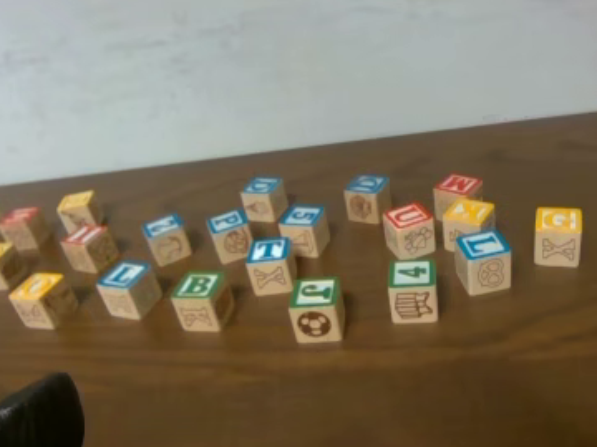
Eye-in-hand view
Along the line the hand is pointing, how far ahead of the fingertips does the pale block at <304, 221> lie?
Close to 0.312m.
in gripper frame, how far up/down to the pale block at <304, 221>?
The gripper should go 0.101m down.
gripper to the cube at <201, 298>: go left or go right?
Left, no doubt.
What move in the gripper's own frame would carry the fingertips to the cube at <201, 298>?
It's 0.097m left, 0.123m down and 0.232m forward in the gripper's frame.
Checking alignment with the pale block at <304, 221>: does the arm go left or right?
Left for the pale block at <304, 221>.
